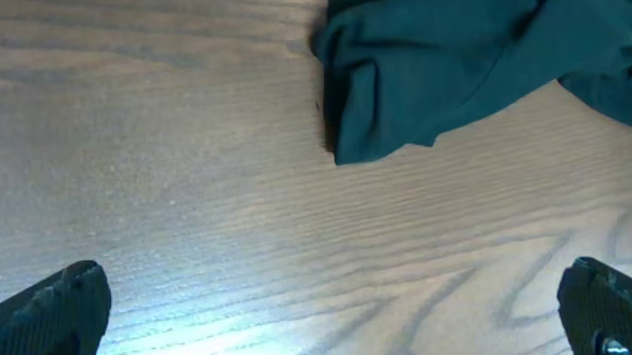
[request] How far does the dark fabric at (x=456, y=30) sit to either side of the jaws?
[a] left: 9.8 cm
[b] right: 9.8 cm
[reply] b
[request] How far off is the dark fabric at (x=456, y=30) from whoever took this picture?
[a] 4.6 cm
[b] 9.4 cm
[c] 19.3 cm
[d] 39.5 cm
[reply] d
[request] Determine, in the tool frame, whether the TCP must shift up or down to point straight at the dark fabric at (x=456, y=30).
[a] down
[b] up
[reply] a
